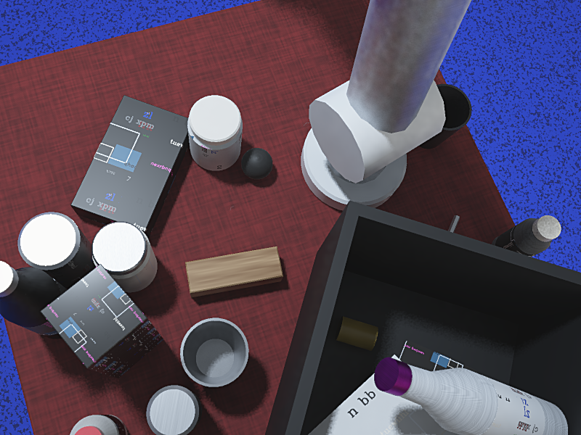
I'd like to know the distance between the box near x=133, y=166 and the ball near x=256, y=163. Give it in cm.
15.8 centimeters
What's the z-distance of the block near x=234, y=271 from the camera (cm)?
78.1 centimeters
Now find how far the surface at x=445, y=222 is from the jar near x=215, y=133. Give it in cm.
34.4 centimeters
